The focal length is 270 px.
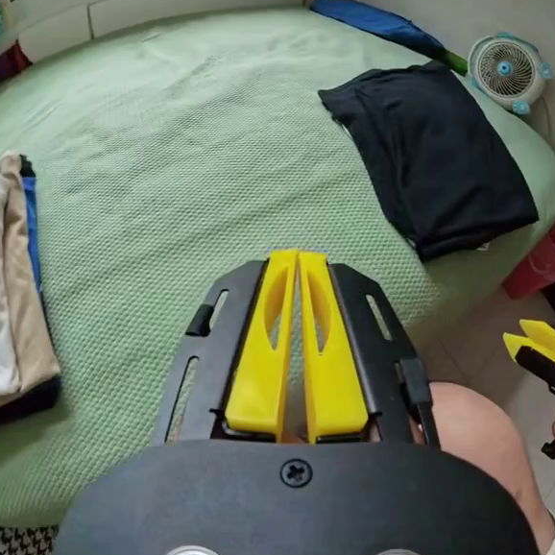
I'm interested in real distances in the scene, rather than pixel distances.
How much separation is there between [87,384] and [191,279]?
0.570 feet

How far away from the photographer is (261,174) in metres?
0.378

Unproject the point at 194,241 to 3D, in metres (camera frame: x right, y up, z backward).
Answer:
(-0.104, 0.044, -0.328)

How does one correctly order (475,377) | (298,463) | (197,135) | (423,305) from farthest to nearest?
(475,377), (197,135), (423,305), (298,463)

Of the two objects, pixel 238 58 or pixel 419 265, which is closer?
pixel 419 265

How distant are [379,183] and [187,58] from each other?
0.696m

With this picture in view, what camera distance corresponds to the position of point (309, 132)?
42.2cm

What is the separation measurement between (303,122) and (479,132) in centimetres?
31.8

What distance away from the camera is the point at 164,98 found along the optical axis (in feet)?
1.562

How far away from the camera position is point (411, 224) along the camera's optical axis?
320mm

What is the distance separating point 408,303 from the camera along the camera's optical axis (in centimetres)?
30.6

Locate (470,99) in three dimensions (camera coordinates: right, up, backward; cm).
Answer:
(36.9, 34.7, -37.1)

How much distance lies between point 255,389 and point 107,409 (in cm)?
27.2

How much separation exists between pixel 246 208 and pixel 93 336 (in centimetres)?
24.7

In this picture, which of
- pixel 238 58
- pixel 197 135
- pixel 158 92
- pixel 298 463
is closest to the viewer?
pixel 298 463

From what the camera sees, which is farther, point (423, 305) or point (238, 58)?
point (238, 58)

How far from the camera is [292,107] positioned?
0.463 metres

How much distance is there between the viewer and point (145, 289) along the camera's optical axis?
29.6cm

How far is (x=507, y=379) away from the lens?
2.430 ft

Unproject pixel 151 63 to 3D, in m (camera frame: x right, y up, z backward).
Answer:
(-0.389, 0.620, -0.601)

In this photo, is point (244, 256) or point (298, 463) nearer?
point (298, 463)

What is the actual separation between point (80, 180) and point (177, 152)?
0.559 ft

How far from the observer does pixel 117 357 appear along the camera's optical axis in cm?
26.3
